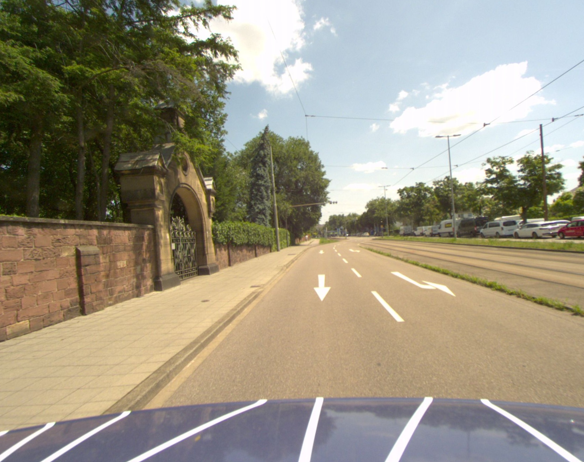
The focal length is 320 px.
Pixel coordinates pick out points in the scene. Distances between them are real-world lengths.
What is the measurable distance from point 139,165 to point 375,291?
7.59 meters

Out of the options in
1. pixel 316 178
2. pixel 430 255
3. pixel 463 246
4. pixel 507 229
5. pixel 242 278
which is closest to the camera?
pixel 242 278

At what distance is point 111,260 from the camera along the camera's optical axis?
800 centimetres

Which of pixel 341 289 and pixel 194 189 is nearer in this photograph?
pixel 341 289

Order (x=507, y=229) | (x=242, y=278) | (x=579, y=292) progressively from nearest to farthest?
(x=579, y=292)
(x=242, y=278)
(x=507, y=229)

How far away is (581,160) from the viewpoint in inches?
1936

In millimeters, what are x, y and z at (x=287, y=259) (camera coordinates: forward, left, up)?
(21477, 212, -1889)

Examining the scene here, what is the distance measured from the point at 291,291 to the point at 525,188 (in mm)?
34895

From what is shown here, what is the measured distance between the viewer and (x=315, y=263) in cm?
1794

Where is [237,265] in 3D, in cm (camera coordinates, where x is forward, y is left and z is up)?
(1877, 301, -198)

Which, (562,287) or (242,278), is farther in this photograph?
(242,278)

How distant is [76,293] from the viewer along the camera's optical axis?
679 centimetres

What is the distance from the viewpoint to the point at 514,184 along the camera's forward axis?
3309 cm

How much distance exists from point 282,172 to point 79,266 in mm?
41774

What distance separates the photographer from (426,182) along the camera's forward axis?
70561 mm

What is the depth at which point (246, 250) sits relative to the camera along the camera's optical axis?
21.3 m

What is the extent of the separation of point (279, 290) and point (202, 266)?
199 inches

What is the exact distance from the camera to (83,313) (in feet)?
22.5

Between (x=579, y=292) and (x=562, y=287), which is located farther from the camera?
(x=562, y=287)

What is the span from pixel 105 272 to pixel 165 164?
4357mm

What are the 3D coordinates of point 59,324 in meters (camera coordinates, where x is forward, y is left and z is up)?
(6.37, 4.28, -1.74)

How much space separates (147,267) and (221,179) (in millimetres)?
7168

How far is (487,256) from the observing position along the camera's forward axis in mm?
15274
